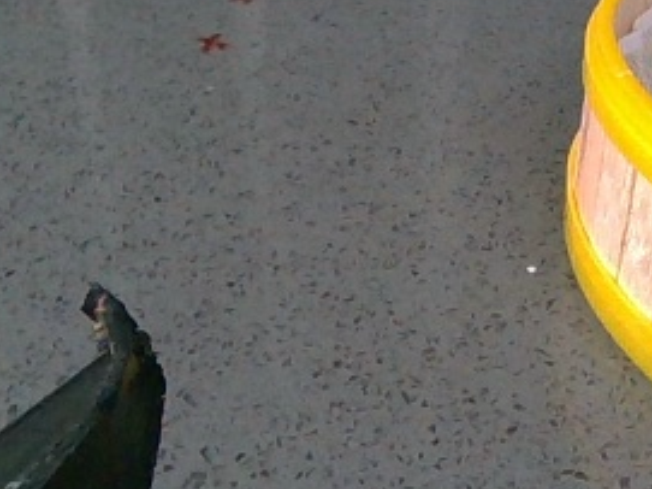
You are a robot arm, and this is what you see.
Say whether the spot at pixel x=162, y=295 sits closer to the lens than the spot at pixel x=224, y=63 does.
yes
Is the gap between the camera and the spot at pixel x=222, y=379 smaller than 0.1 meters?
no
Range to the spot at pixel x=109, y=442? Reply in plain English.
It's 0.09 meters away.
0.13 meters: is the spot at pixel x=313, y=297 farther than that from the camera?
yes
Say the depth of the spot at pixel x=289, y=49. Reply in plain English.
About 0.41 meters from the camera.
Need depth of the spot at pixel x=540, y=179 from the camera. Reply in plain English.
Looks like 0.32 meters.
